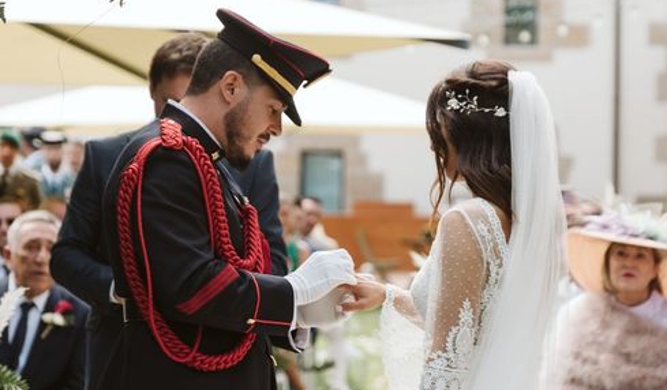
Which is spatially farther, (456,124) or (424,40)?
(424,40)

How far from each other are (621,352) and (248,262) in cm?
294

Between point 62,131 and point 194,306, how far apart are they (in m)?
11.4

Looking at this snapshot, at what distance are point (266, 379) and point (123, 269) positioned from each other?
0.50 metres

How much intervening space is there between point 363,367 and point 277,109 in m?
11.1

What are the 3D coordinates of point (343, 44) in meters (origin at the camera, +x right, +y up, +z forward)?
(0.05, 0.79, 7.96)

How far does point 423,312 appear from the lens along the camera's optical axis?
404cm

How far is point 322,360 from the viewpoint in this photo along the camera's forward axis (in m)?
13.4

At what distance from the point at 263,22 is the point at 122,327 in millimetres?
3599

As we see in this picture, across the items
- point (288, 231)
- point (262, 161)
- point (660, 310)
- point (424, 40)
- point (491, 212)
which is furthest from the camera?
point (288, 231)

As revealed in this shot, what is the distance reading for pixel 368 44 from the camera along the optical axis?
8052 millimetres

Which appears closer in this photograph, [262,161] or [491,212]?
[491,212]

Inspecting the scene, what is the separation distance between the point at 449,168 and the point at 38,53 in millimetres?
5385

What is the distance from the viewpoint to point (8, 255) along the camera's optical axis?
285 inches

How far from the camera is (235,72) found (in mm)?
3969

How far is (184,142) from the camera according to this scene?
12.7 feet

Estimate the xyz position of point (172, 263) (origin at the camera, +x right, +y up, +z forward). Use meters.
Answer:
(-0.40, -0.17, 3.78)

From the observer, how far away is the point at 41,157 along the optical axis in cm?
1463

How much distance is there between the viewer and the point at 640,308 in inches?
259

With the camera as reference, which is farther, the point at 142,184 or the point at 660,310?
the point at 660,310

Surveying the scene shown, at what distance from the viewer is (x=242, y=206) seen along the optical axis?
413cm

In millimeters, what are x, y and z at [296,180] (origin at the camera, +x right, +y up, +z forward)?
(-804, 313, 33282)

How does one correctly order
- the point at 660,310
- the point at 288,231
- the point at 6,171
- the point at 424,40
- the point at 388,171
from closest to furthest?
the point at 660,310, the point at 424,40, the point at 6,171, the point at 288,231, the point at 388,171
